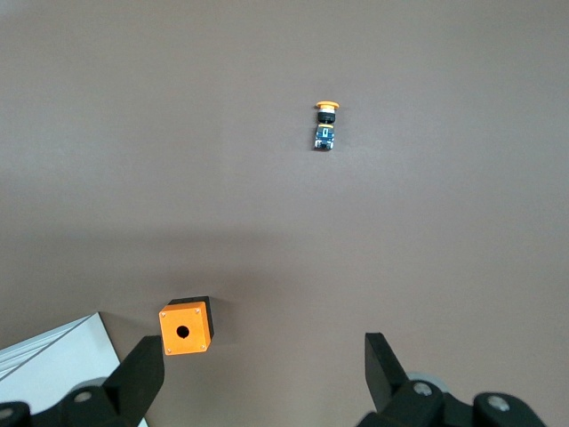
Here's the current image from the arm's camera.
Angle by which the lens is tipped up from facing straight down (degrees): 5
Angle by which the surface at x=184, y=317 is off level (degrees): 2
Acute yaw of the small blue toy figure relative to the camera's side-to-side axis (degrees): 83
